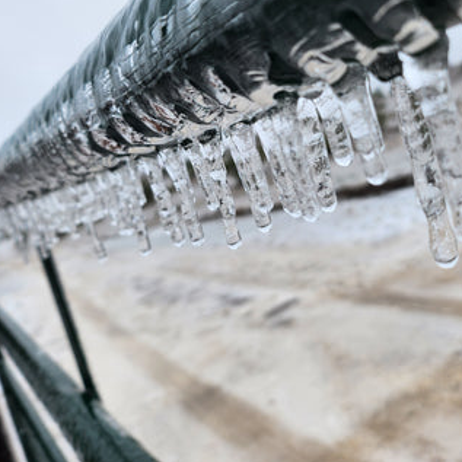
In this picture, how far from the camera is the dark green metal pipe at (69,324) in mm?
820
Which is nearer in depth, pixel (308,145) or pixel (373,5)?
pixel (373,5)
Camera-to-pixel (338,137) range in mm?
334
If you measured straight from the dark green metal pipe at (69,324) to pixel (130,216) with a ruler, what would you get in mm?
390
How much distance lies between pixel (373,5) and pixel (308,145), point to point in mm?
114
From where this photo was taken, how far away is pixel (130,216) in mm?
495
